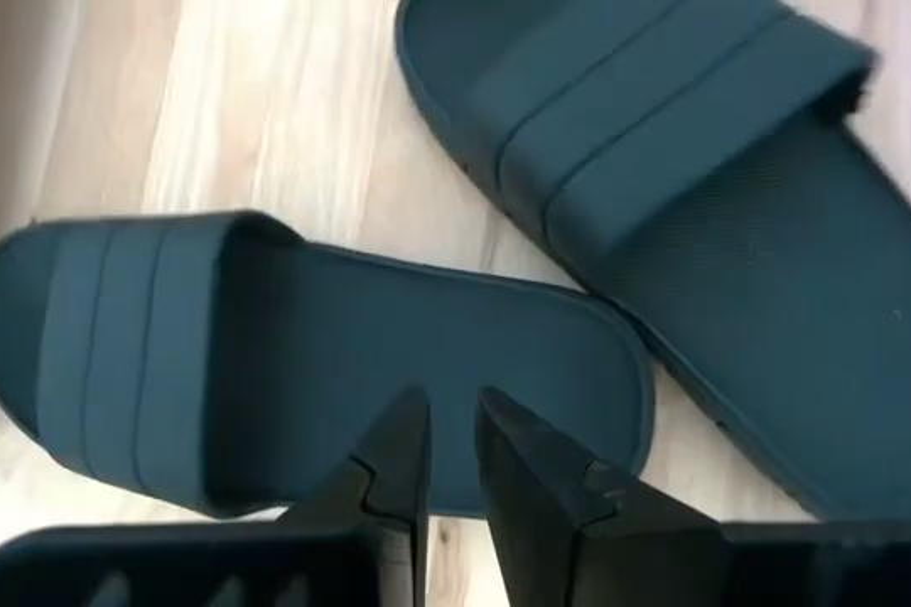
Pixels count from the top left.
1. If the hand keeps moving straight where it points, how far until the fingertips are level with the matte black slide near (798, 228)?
3.2 in
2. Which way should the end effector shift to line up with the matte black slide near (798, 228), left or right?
right
